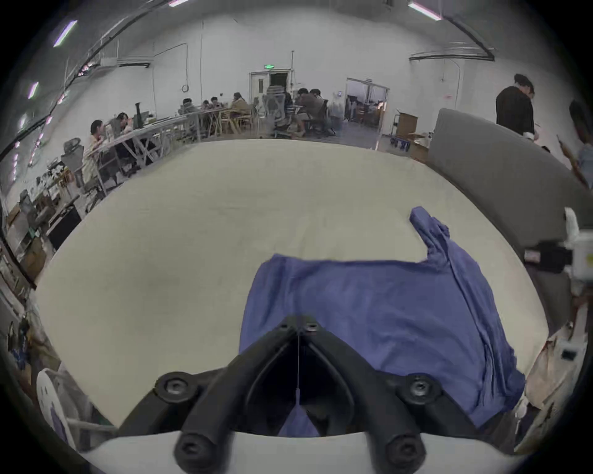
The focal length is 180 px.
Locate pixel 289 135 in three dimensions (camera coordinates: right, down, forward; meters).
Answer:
(-0.163, -2.243, 3.425)

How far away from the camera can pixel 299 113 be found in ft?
10.996

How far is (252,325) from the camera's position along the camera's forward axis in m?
0.230

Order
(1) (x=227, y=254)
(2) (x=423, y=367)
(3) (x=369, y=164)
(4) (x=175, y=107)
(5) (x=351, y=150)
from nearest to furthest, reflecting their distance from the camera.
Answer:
(2) (x=423, y=367)
(1) (x=227, y=254)
(3) (x=369, y=164)
(5) (x=351, y=150)
(4) (x=175, y=107)

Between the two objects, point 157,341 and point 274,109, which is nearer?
point 157,341

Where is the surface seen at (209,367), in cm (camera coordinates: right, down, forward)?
(-11.7, 17.4, 17.4)

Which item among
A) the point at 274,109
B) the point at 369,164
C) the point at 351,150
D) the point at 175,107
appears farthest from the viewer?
the point at 175,107

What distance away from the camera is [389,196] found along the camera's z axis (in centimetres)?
55.7

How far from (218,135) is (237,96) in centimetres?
154.0

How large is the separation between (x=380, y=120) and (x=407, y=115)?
2.239m

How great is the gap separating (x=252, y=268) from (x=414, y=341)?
30.3cm

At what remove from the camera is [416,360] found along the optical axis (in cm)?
18.1

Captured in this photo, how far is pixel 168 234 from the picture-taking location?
1.171 feet

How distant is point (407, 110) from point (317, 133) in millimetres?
4875

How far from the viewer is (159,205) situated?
452mm

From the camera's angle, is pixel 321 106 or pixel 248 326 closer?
pixel 248 326

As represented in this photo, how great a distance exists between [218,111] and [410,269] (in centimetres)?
507.1

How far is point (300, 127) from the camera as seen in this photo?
361.3 cm

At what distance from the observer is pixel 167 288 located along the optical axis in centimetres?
25.4

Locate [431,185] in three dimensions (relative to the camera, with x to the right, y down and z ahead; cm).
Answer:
(71.3, -28.0, 73.2)

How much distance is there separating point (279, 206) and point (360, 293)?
295mm

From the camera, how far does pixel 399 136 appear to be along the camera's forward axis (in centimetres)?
412.7
